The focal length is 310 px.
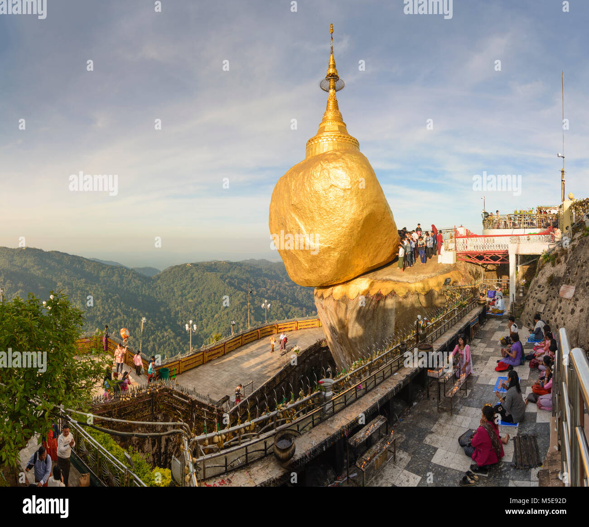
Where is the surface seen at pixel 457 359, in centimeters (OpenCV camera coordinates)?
(498, 292, 953)

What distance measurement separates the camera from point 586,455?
218 centimetres

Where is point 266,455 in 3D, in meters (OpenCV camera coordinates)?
(-0.53, 3.59, 5.85)

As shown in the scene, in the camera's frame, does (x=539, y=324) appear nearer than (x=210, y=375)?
Yes

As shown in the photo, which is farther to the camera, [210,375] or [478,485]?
[210,375]

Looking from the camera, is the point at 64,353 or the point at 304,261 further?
the point at 304,261

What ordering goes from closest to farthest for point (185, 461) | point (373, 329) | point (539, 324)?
point (185, 461), point (539, 324), point (373, 329)

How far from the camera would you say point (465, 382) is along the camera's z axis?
9.12m

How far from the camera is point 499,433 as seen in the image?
6.64m

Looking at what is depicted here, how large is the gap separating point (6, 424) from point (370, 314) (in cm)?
1318

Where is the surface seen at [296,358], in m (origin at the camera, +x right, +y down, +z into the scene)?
(0.14, 6.27, 20.66)

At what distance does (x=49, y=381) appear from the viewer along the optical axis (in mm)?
5684

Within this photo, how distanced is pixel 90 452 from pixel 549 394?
11.1 metres

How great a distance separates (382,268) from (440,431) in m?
10.6

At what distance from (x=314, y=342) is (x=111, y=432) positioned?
20.0m

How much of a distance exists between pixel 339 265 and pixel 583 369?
13452 mm

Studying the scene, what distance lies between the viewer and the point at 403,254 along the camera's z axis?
16.0 meters

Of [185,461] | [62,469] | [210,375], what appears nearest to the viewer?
[185,461]

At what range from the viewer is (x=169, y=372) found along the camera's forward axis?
60.5ft

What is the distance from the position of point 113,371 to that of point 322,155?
1578 cm

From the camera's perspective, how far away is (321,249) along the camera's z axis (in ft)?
50.5

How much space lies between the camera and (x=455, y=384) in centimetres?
819

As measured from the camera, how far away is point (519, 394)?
695 cm
